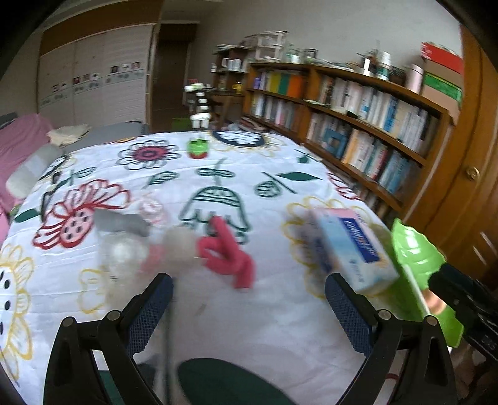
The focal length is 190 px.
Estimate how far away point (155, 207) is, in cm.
23.2
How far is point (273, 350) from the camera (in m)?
0.150
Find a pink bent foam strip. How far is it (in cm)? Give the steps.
Location: (229, 254)
Endpoints: (208, 268), (239, 246)
Size in the image = √((239 − 208)² + (268 − 246)²) = 38 px
True size ≈ 4.1 cm
Depth = focal length × true size / size in the image = 190 × 4.1 / 38 = 20.5 cm
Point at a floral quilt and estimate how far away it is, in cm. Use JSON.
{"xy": [280, 327], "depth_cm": 16.8}
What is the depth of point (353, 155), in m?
0.905
